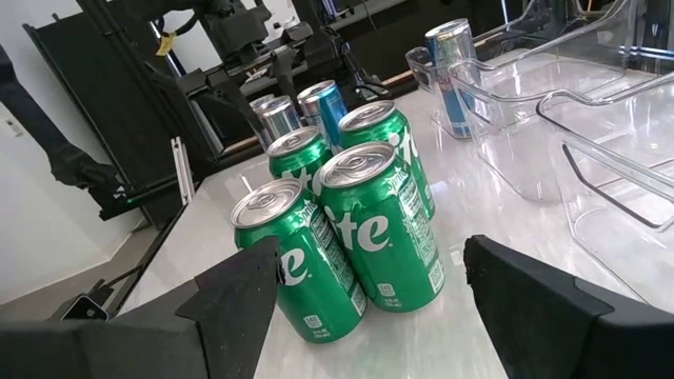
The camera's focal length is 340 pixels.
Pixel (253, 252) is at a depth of 0.09 m.
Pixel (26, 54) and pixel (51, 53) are 0.19 m apart.
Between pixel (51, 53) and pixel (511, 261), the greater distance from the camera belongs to pixel (51, 53).
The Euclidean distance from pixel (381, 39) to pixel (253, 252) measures 1.33 m.
